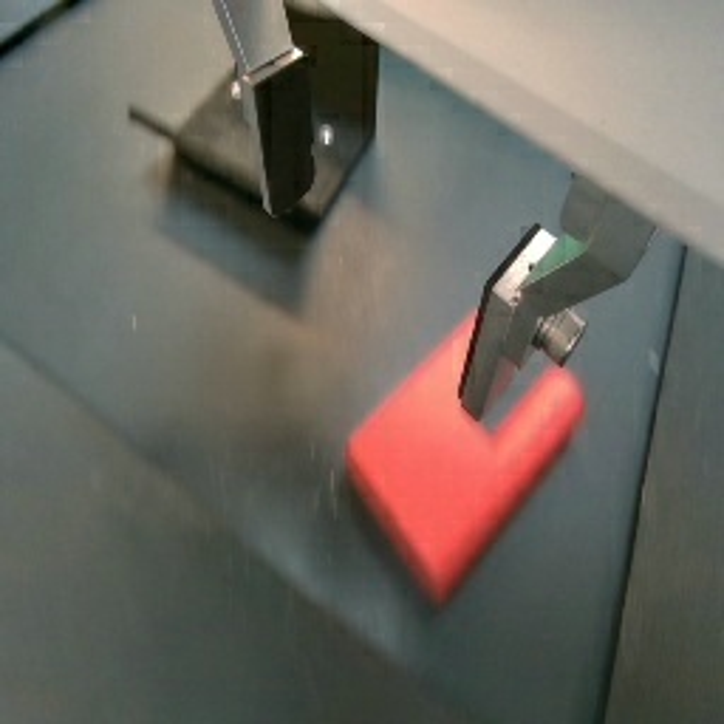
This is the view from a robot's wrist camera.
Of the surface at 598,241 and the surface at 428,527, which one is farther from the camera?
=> The surface at 428,527.
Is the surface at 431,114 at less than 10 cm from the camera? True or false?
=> False.
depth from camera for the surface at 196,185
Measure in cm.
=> About 29.5 cm.
